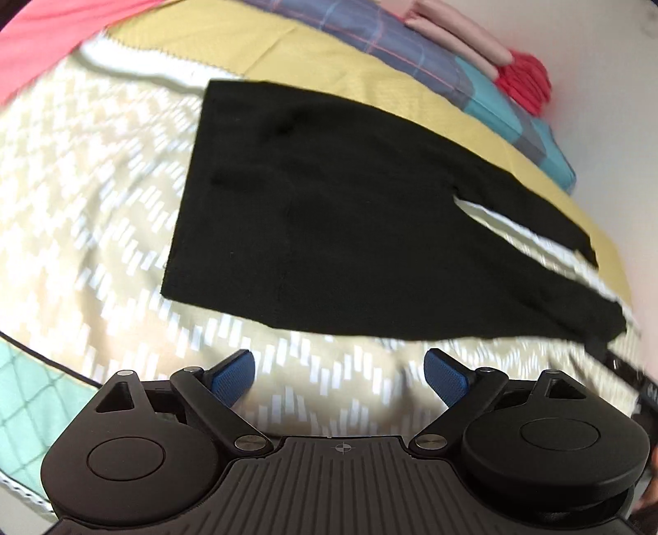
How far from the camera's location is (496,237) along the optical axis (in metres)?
0.32

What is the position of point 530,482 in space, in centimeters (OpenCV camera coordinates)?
(3.4, 3.7, 3.8)

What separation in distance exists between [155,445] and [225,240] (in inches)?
5.62

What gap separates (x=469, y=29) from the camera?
88.7 cm

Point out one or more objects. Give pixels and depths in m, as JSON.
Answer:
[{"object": "pants", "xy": [329, 205], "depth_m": 0.232}, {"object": "patterned bedspread", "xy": [103, 197], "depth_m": 0.150}]

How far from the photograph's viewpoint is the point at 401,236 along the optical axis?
25.2cm

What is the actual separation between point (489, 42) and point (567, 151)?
0.63m

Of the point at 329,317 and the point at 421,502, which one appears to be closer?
the point at 421,502

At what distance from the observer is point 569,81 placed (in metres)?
1.06

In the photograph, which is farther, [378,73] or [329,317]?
[378,73]

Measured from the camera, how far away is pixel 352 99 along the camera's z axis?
363mm

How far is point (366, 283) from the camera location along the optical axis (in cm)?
21.3

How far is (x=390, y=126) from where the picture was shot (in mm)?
351

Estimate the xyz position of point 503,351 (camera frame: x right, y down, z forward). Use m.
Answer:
(0.150, 0.067, 0.251)

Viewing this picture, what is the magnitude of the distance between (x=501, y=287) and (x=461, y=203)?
0.12 metres

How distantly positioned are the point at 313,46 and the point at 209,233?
386mm

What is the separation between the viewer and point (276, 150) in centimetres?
23.7

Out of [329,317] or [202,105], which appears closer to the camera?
[329,317]
